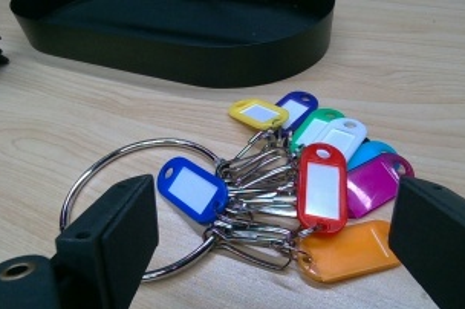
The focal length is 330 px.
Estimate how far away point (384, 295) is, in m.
0.125
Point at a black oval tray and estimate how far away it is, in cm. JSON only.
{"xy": [109, 39], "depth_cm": 23.6}
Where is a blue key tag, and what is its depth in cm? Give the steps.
Position in the image: (195, 190)
Edge pixels: (179, 206), (205, 171)
Apparent size = √((205 - 179)² + (206 - 171)²) = 44 px
Physical size ≈ 2.0 cm
Depth = focal length × physical size / apparent size = 330 × 2.0 / 44 = 15.0 cm
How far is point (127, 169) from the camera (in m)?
0.180
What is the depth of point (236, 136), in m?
0.192
